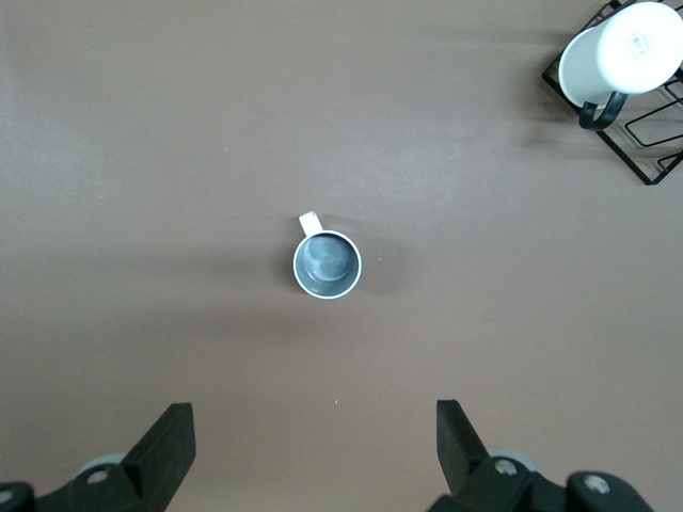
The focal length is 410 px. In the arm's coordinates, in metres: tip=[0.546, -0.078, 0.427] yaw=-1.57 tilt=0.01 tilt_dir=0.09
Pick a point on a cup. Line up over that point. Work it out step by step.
Cup: at (328, 266)
Where the gripper would land: (334, 268)
Offset right in the picture ≈ -0.009 m
Offset up in the picture ≈ 0.004 m
Picture right, in the arm's axes = (cos(yaw), sin(yaw)) = (cos(-1.57), sin(-1.57)) = (0.001, -1.000)
Picture up, in the arm's axes = (-sin(yaw), cos(yaw)) = (1.000, 0.001)
Move = offset right × picture right + offset up × picture up = -0.009 × (0.001, -1.000) + 0.004 × (1.000, 0.001) = (0.004, 0.009) m
Goal = tip + move = (0.546, -0.078) + (0.004, 0.009) = (0.550, -0.069) m
Length of the move = √(0.004² + 0.009²) = 0.010 m
Already lined up (within 0.02 m)? 0.010 < 0.02, so yes
